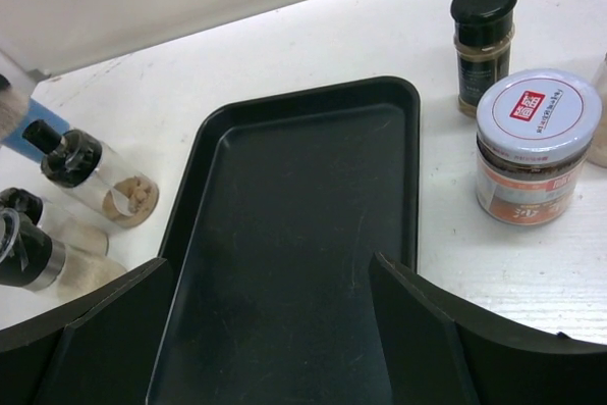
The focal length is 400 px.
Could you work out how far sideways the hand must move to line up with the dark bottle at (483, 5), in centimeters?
Approximately 14.1cm right.
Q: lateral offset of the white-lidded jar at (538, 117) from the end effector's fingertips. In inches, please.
Maybe 5.9in right.
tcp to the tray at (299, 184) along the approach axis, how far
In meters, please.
About 0.191m along the axis.
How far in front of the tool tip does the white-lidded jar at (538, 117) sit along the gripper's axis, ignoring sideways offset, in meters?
About 0.101m along the axis.
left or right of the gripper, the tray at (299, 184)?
The answer is right.
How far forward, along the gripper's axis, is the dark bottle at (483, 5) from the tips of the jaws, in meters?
Still 0.195m.
